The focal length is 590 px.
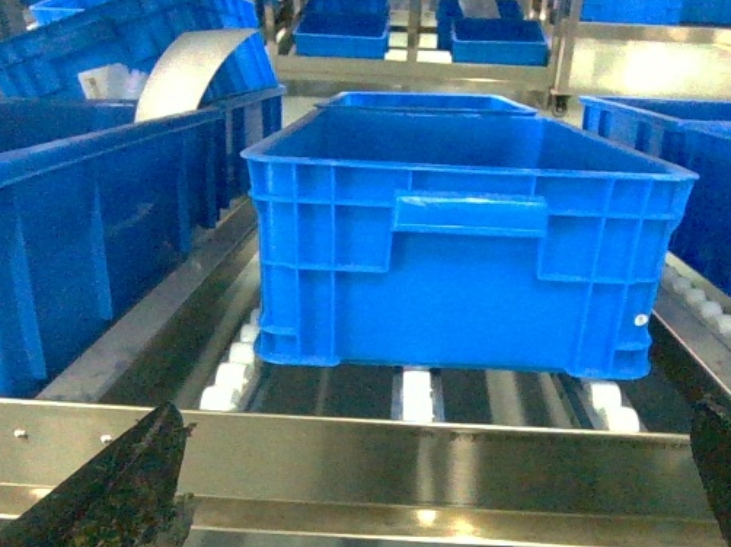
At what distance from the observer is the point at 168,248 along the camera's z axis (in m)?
0.64

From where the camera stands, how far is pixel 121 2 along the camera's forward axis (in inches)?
31.62

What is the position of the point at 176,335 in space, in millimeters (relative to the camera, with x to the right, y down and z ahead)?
(-158, 52, 497)

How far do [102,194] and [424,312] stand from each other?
27.5 centimetres

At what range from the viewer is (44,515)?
7.1 cm

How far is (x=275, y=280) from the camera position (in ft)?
1.41

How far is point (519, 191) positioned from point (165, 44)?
608 millimetres

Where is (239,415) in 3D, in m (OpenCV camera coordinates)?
(-0.077, 0.087, 0.358)

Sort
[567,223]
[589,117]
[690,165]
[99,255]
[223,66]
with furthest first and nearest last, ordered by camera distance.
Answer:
[589,117]
[223,66]
[690,165]
[99,255]
[567,223]

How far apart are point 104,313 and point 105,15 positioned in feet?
1.60

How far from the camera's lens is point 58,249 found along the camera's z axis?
427 mm

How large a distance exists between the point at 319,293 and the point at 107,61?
578 millimetres

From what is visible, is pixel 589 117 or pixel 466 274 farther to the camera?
pixel 589 117

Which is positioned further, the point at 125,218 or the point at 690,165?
the point at 690,165

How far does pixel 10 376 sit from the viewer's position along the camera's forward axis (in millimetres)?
393

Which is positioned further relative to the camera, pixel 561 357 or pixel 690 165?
pixel 690 165

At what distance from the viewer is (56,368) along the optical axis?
1.423 feet

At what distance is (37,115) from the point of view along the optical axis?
0.78 metres

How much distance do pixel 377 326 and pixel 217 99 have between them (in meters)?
0.51

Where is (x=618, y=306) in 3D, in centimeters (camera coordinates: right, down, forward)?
(18.4, 2.4, 41.7)

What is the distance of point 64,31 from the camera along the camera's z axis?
2.596 ft

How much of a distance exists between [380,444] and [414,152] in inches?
20.34

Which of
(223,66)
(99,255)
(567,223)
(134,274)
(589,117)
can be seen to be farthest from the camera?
(589,117)
